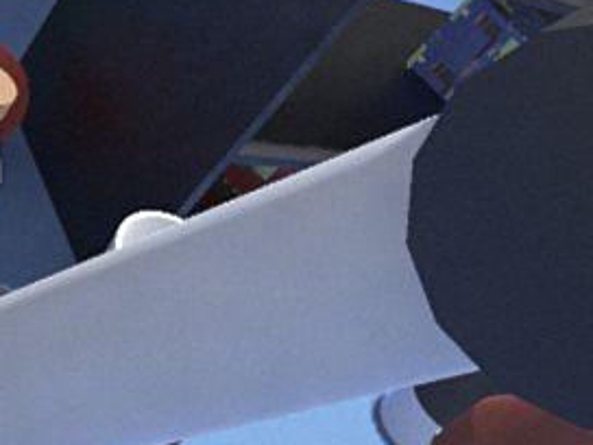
what depth is the point at <397, 286> at
Give it in millimetres. Reply in plain English.
The depth is 287 mm.
Work out how far the point at <424, 350> is from the camera's viewpoint. Give it in millimetres. Reply in plain English.
It's roughly 297 mm from the lens.
How far from the camera would you say the point at <5, 153> is (millimetres)? Reply in plain English.
About 788 mm from the camera.
How far from the camera would you say the point at <18, 35> is (millimetres)? Reply in plain English.
894 mm or so.
